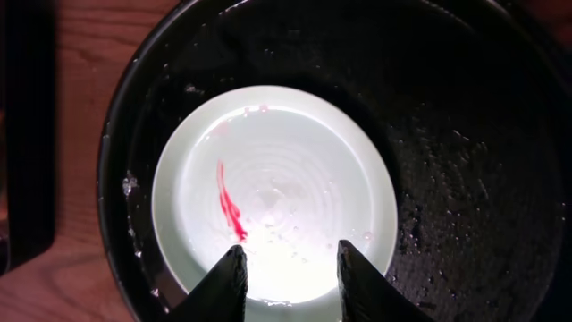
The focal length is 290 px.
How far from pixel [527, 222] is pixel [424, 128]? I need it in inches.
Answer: Roughly 3 in
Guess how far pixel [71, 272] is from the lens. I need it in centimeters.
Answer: Roughly 29 cm
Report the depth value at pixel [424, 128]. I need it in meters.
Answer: Roughly 0.20 m
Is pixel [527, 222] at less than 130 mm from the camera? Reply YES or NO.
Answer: NO
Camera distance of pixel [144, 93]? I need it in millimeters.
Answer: Roughly 245 mm
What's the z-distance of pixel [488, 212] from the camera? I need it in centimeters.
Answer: Roughly 19 cm
